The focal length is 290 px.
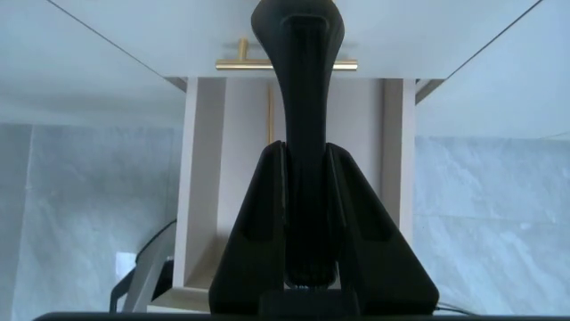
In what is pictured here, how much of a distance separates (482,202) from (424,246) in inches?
8.84

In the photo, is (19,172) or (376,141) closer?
(376,141)

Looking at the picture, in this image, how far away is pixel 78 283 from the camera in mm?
1055

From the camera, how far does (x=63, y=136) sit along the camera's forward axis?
1061 millimetres

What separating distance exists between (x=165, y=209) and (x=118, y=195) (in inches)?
7.34

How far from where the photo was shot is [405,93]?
1.377 ft

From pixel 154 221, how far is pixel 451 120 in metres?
0.98

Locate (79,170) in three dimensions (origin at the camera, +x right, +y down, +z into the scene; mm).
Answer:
(-753, 40, 1061)

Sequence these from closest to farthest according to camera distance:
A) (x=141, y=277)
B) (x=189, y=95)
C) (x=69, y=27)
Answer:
(x=69, y=27) → (x=189, y=95) → (x=141, y=277)

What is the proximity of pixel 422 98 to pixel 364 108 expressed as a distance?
11.5 centimetres

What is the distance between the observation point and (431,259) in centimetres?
88.7

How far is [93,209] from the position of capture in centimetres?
105.7

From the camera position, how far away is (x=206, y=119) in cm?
51.6

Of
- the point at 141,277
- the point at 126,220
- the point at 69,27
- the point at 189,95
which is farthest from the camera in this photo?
the point at 126,220

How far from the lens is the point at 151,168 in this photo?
1.04 meters

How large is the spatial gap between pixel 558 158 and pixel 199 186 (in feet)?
3.45

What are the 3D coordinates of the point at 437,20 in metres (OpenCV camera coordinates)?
(0.129, -0.116, 0.241)

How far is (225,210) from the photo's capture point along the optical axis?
603 millimetres

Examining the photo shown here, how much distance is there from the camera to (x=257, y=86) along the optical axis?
0.61 m

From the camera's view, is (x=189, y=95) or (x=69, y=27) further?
(x=189, y=95)

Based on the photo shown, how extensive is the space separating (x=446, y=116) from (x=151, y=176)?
3.083 ft

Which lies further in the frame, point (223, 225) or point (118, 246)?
point (118, 246)

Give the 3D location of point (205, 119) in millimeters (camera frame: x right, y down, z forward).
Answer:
(-138, -72, 512)
